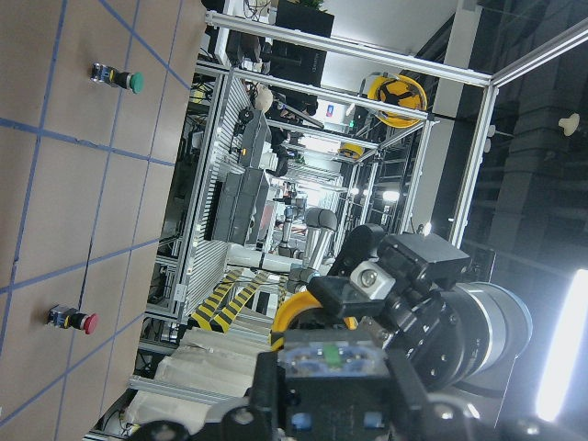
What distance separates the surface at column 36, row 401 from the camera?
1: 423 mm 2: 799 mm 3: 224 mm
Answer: 2: 799 mm
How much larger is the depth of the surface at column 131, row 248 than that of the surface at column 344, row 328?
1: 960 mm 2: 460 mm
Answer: 1: 960 mm
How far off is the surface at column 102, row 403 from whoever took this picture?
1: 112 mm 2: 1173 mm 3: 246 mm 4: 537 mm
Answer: 2: 1173 mm
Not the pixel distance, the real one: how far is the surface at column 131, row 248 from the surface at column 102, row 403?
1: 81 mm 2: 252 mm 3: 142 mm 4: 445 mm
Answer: 4: 445 mm
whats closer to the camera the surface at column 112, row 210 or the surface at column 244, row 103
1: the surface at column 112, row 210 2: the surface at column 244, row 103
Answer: 1: the surface at column 112, row 210
